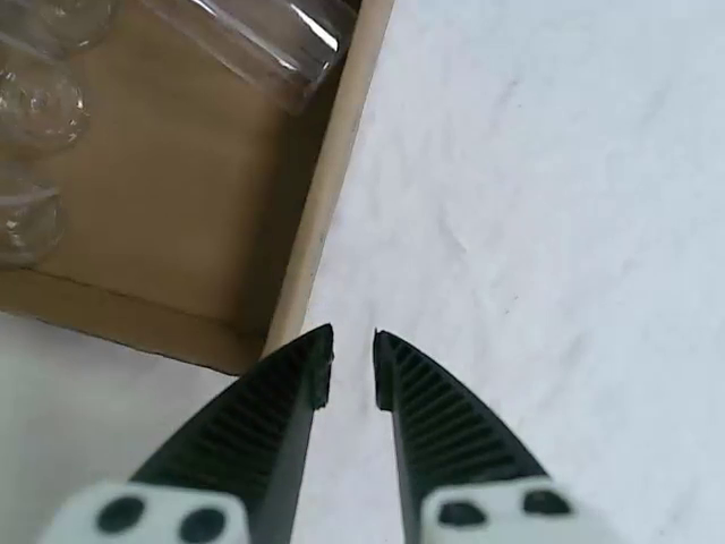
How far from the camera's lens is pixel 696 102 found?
209 mm

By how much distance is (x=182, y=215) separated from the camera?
217mm

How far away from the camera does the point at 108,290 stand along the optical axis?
0.22m

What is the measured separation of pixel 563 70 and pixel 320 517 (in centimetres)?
21.0

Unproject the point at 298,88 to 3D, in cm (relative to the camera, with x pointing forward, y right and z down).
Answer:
(21.4, -2.4, -7.4)

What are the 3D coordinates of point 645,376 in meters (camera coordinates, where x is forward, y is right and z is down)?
(0.211, 0.118, 0.045)

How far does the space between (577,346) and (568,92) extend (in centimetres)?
10.4

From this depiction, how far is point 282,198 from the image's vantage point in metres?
0.22

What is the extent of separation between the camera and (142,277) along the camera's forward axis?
0.716 feet

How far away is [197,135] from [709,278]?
0.22m

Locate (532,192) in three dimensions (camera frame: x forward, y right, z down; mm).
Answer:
(211, 73, -31)

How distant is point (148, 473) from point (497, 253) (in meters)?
0.16

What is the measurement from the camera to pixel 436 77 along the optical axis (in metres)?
0.21

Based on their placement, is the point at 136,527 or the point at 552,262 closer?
the point at 136,527

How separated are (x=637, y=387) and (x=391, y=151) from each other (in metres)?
0.14

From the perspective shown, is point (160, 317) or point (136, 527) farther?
point (160, 317)

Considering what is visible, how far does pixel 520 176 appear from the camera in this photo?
212 millimetres

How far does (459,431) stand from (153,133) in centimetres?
18.1

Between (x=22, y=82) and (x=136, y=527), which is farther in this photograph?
(x=22, y=82)

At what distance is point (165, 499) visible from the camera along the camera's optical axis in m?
0.07

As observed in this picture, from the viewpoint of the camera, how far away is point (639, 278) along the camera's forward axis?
21.0 centimetres
